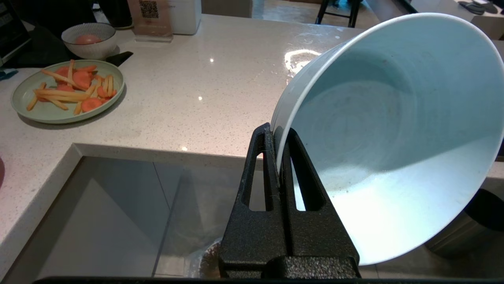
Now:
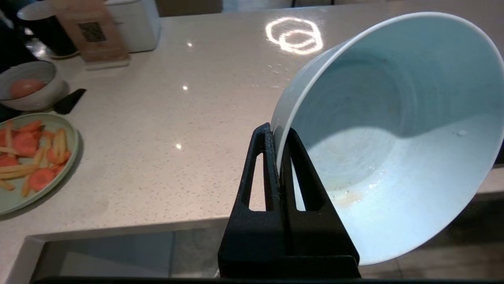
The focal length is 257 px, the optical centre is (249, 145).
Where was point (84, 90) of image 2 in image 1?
[131, 53]
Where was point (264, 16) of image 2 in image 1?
[288, 26]
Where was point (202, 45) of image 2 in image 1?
[234, 39]
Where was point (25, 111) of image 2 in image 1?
[83, 58]
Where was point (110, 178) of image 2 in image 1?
[145, 115]
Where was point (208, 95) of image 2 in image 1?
[233, 72]
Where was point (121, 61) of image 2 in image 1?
[165, 38]
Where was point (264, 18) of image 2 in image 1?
[288, 28]
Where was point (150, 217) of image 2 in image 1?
[174, 146]
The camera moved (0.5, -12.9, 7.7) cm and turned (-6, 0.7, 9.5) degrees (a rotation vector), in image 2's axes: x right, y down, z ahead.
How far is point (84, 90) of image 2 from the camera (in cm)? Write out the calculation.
Same point in image 1: (131, 53)
Lens distortion: small
Corrected for the turn = (131, 53) rotated by (6, -0.7, -9.5) degrees = (106, 43)
Parallax in y = 43 - 90 = -47 px
Pixels from centre = 43 - 145 = -102 px
Depth = (focal length * move down - pixels from centre * move ahead) / parallax = (257 * (-12.9) - (-102) * 7.7) / (-47) = (-3315.3 - (-785.4)) / (-47) = -2529.9 / (-47) = 53.8 cm
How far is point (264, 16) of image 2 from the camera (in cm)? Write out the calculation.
Same point in image 1: (288, 26)
Lens distortion: small
Corrected for the turn = (288, 26) rotated by (6, -0.7, -9.5) degrees = (263, -13)
Parallax in y = -13 - 16 = -29 px
Pixels from centre = -13 - 145 = -158 px
Depth = (focal length * move down - pixels from centre * move ahead) / parallax = (257 * (-12.9) - (-158) * 7.7) / (-29) = (-3315.3 - (-1216.6)) / (-29) = -2098.7 / (-29) = 72.4 cm
